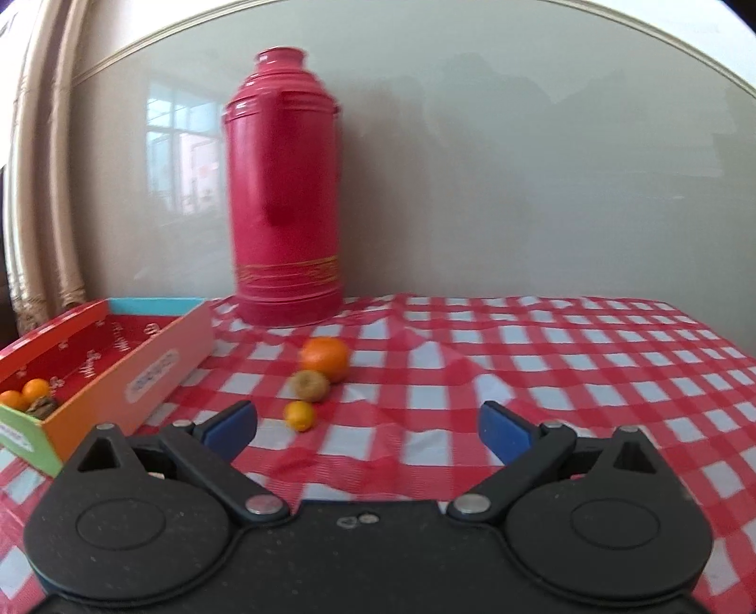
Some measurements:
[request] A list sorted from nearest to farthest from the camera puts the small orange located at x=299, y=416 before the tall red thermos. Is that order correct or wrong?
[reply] correct
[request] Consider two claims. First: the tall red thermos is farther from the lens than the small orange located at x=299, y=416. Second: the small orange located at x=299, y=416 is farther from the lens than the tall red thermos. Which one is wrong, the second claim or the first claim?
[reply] the second claim
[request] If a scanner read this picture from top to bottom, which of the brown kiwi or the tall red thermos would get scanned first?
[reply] the tall red thermos
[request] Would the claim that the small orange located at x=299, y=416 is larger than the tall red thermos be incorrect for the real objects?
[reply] yes
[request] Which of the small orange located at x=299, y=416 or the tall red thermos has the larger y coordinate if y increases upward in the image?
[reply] the tall red thermos
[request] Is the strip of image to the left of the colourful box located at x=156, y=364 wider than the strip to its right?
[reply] no
